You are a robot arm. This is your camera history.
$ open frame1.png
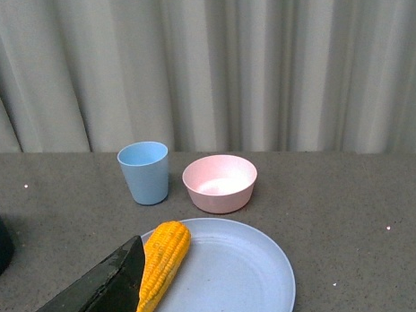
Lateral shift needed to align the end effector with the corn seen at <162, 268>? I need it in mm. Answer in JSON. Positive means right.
{"right_mm": -113}

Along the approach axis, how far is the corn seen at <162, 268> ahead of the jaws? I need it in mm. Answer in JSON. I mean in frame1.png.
{"answer_mm": 216}

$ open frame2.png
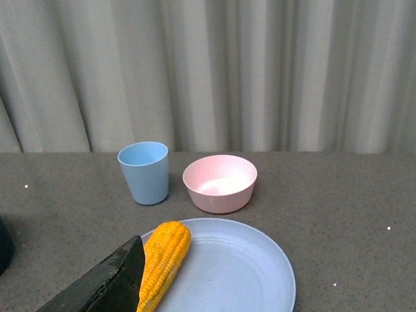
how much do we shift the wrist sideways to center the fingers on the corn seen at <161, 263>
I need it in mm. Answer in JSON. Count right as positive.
{"right_mm": -115}

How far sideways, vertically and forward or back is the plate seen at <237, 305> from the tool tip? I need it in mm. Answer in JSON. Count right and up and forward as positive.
{"right_mm": -28, "up_mm": -270, "forward_mm": 194}

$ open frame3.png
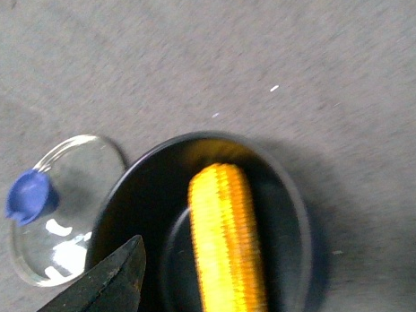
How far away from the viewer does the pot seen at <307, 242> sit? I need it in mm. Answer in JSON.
{"answer_mm": 205}

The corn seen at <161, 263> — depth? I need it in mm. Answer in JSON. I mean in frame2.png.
{"answer_mm": 409}

